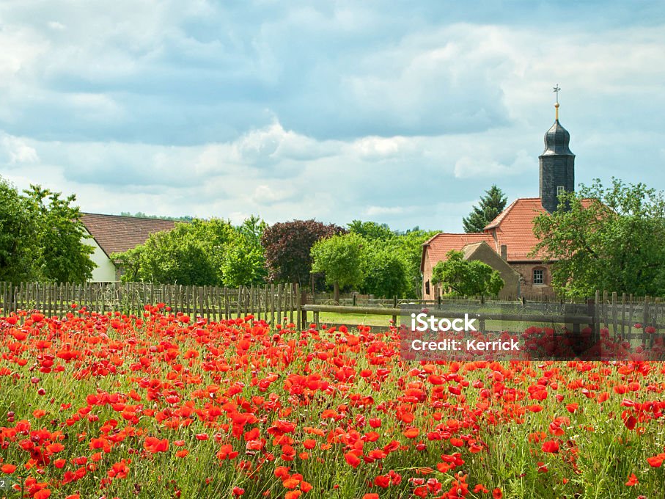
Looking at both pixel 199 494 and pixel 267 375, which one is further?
pixel 267 375

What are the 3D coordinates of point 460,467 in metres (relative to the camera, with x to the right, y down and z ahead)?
(0.87, 1.48, 4.79)

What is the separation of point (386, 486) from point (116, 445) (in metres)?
1.70

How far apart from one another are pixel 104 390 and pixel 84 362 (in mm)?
504

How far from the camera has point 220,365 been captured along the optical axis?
16.2 ft

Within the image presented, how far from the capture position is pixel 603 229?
4003 centimetres

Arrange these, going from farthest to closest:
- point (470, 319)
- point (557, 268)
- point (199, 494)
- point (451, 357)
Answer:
point (557, 268) → point (470, 319) → point (451, 357) → point (199, 494)

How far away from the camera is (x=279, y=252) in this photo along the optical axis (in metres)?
58.2

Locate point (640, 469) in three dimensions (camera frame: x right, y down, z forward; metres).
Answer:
(2.04, 1.46, 4.66)

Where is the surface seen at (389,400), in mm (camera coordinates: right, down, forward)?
(438, 1154, 5367)

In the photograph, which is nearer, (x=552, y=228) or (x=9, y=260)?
(x=9, y=260)

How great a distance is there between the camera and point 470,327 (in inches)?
403

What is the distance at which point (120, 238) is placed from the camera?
6132 centimetres

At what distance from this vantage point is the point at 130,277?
54440 mm

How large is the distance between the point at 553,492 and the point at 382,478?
1447 millimetres

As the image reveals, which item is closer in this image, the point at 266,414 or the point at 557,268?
the point at 266,414

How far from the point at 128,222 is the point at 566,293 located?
40732 mm

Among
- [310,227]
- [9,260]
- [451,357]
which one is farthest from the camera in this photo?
[310,227]

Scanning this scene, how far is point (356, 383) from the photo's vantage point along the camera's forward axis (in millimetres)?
5904

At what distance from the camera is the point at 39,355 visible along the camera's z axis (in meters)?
6.13

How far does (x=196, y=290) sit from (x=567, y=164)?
59.1 m

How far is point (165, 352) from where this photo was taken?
5.83 meters

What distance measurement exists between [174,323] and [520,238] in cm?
5847
